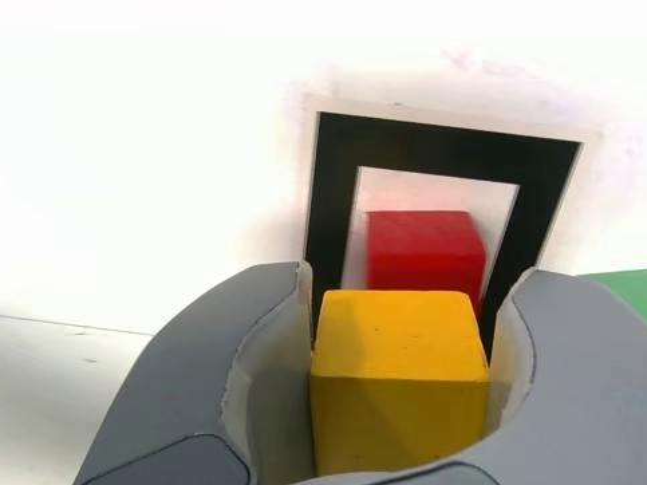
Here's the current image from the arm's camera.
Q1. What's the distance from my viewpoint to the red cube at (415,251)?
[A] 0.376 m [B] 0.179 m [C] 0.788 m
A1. B

